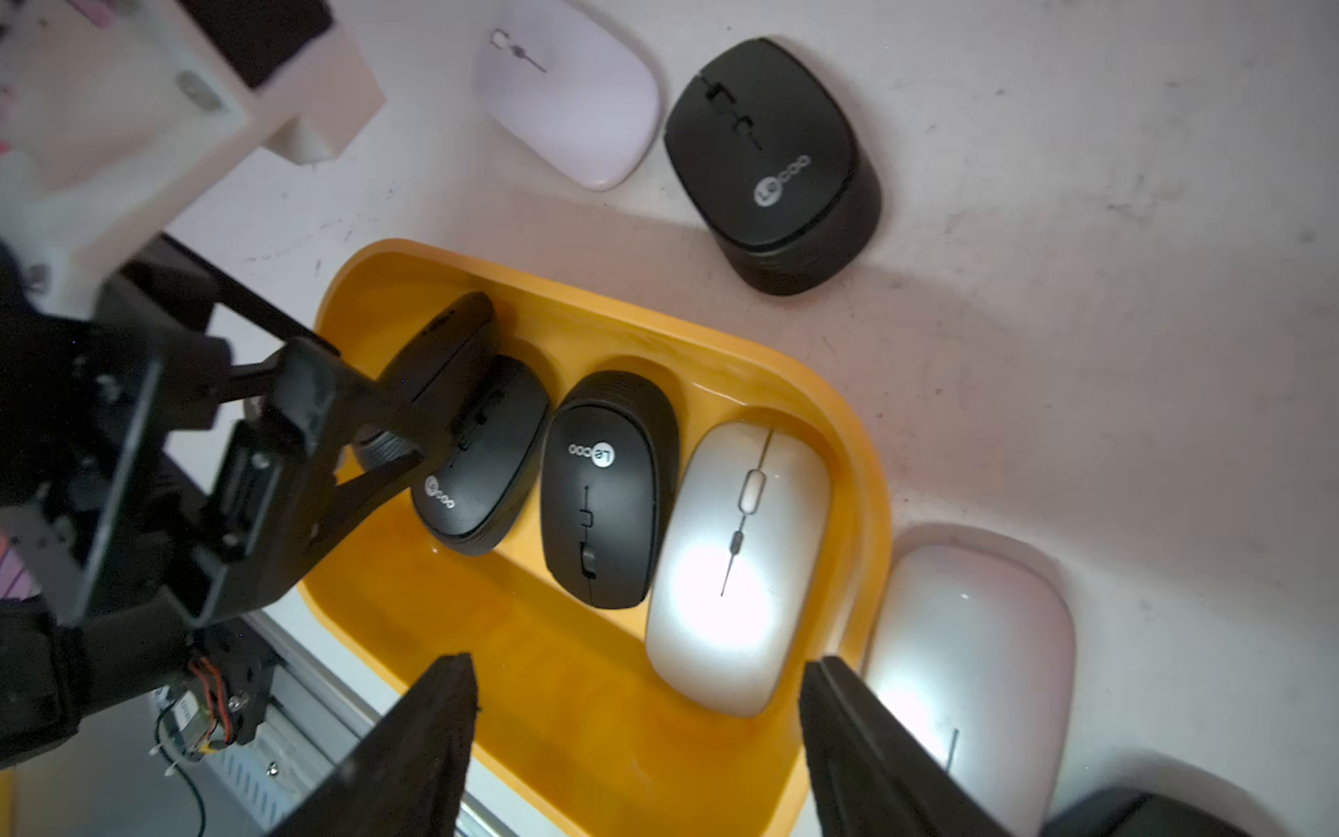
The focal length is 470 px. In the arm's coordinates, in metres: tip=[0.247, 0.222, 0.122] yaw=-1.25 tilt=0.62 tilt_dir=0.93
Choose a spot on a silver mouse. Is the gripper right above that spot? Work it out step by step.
Silver mouse: pixel (731, 579)
Going straight down, the gripper lands at: (741, 571)
Offset right in the picture ≈ -0.003 m
Offset up in the picture ≈ -0.003 m
Picture right, in the arm's axes = (cos(yaw), sin(yaw)) = (cos(-1.25), sin(-1.25)) = (0.315, -0.949)
Picture up, in the arm's axes = (-sin(yaw), cos(yaw)) = (0.949, 0.315)
Move = offset right × picture right + offset up × picture up = -0.003 × (0.315, -0.949) + (-0.003) × (0.949, 0.315) = (-0.004, 0.002) m
New position = tip + move = (0.247, 0.222) + (-0.004, 0.002) = (0.243, 0.224) m
Distance to move = √((-0.004)² + 0.002²) = 0.004 m
Lined up (within 0.02 m)? 0.004 < 0.02, so yes
